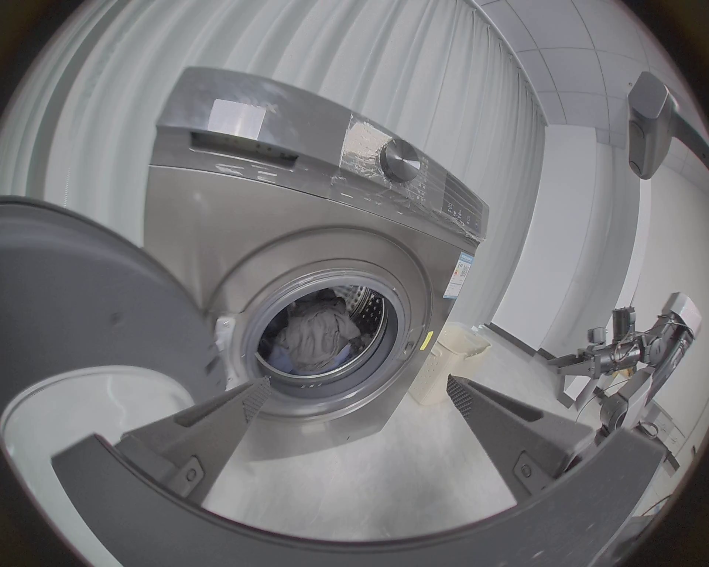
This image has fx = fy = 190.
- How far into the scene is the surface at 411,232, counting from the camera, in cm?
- 29.6 centimeters.
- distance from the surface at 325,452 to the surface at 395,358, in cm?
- 44.3 centimeters.
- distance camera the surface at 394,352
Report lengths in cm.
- 42.2 centimeters.
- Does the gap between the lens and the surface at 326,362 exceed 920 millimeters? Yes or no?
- No.
